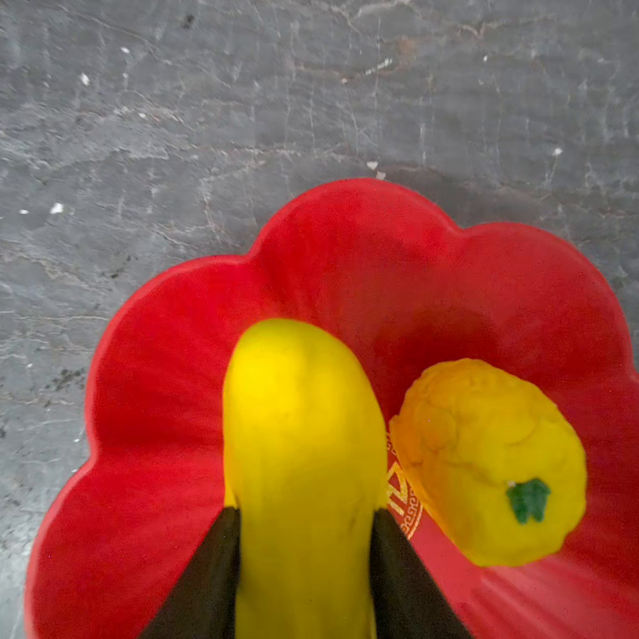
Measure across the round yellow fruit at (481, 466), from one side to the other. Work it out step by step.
Real size ≈ 5.9 cm
Edge pixels: (426, 509), (558, 409)
Apparent size = √((558 - 426)² + (509 - 409)²) = 166 px
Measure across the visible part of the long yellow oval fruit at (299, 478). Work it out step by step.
Real size ≈ 4.0 cm
Edge pixels: (225, 478), (384, 478)
Apparent size = 384 - 225 = 159 px
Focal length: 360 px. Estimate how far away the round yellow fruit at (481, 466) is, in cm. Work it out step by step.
Distance from the camera = focal length × real size / apparent size = 360 × 5.9 / 166 = 12.8 cm
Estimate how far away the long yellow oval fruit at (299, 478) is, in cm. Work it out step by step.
Distance from the camera = focal length × real size / apparent size = 360 × 4.0 / 159 = 9.1 cm
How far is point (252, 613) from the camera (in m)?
0.079
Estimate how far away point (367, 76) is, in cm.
20.7
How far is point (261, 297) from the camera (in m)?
0.155
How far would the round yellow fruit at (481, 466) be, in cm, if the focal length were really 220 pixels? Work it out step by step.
Distance from the camera = focal length × real size / apparent size = 220 × 5.9 / 166 = 7.8 cm
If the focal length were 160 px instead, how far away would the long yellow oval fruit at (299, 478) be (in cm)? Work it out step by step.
Distance from the camera = focal length × real size / apparent size = 160 × 4.0 / 159 = 4.0 cm
